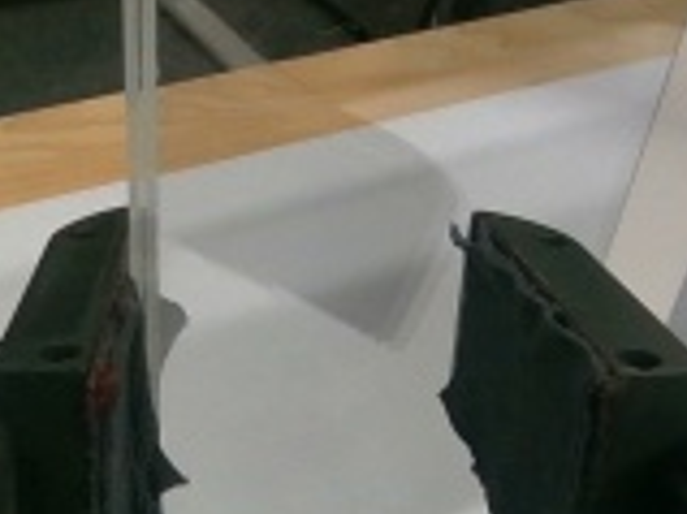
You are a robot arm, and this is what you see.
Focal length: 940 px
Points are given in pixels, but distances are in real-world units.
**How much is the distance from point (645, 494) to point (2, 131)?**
They're about 31.1 centimeters apart.

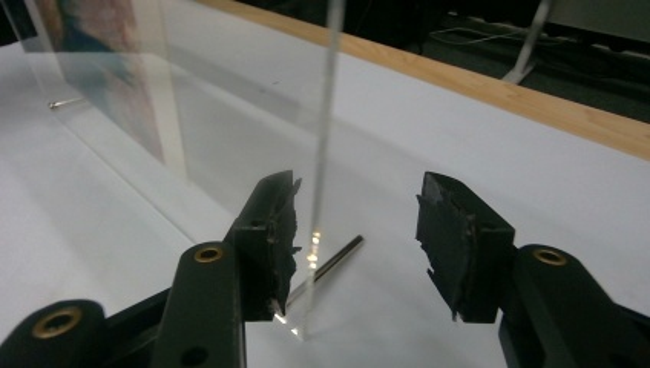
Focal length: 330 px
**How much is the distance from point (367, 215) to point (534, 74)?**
They're about 170.5 centimeters apart.

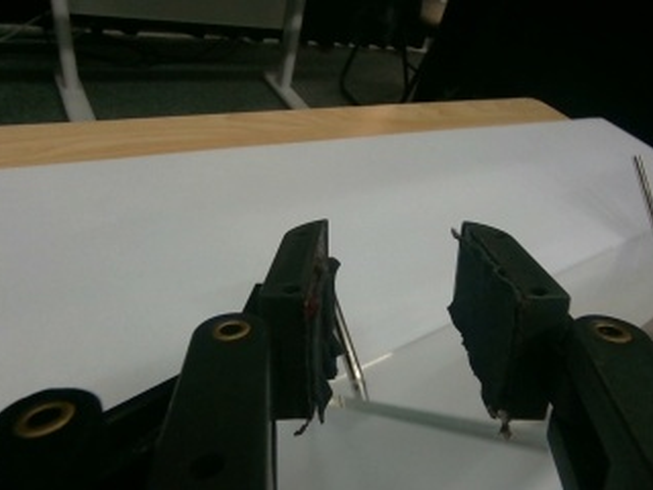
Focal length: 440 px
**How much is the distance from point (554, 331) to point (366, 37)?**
They're about 186.1 centimeters apart.

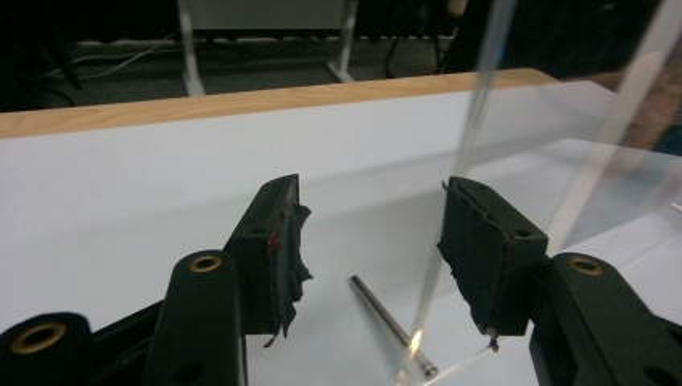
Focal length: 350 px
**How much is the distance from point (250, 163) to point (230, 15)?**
They're about 155.6 centimeters apart.

